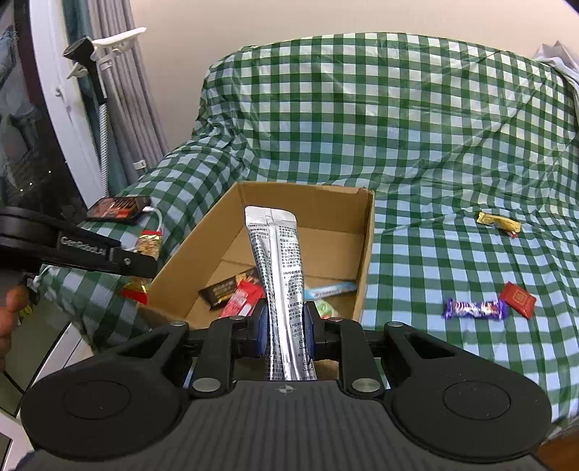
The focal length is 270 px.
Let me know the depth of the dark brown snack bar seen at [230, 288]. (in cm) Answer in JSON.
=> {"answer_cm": 44.2}
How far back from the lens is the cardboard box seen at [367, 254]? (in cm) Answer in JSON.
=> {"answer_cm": 35.3}
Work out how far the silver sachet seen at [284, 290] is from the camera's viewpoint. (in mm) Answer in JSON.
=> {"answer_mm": 128}
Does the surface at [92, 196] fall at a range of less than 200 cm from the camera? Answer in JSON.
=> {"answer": true}
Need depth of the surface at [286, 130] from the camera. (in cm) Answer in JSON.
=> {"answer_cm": 73.4}
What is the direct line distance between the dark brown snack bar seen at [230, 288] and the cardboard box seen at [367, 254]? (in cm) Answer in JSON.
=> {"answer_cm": 23.0}
